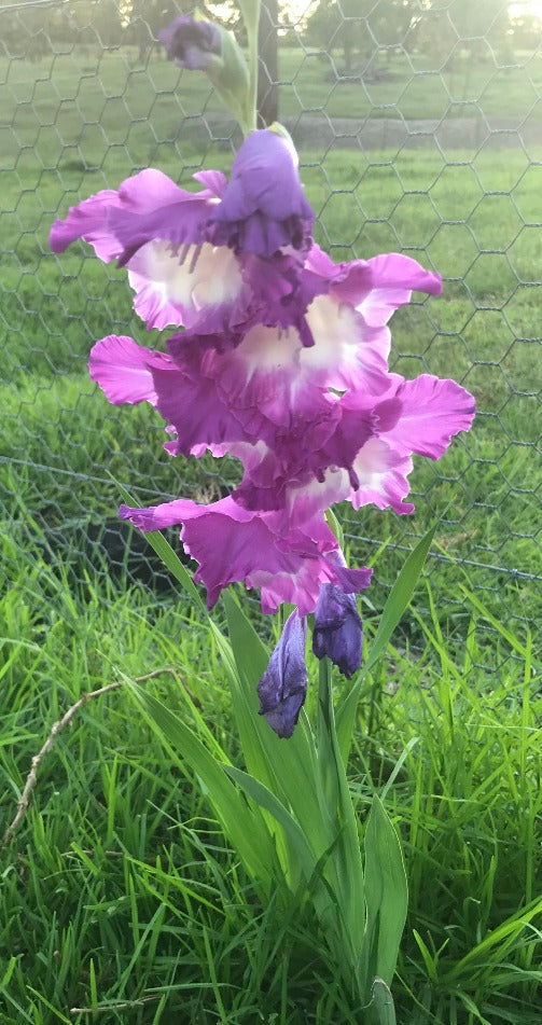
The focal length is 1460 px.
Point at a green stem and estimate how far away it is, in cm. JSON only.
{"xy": [253, 73], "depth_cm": 95.7}
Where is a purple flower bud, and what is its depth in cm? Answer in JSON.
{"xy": [263, 199], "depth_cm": 82.6}
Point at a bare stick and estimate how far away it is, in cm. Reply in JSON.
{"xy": [114, 1006], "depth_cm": 128.5}
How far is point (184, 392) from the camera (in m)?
0.926
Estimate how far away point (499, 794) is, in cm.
142.9
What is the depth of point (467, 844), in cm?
138.7
